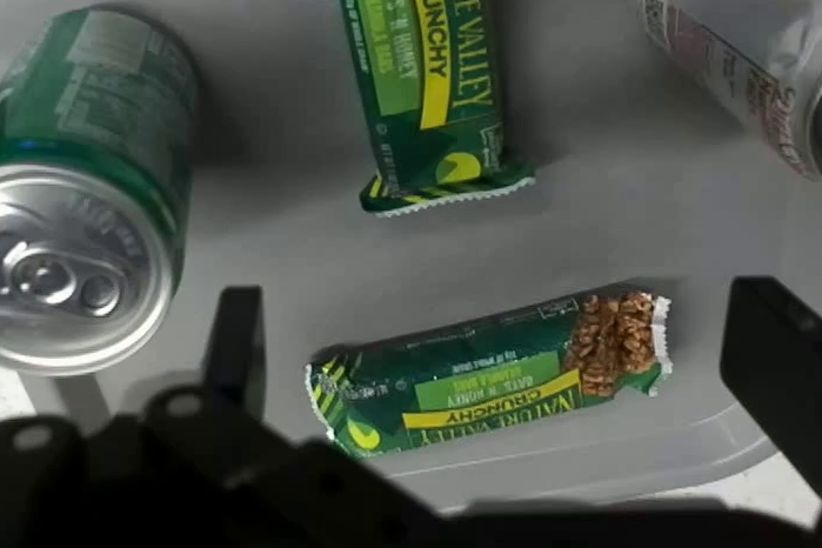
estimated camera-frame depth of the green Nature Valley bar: 12.2 in
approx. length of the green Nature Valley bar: 5.3 in
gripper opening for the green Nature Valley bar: 1.7 in
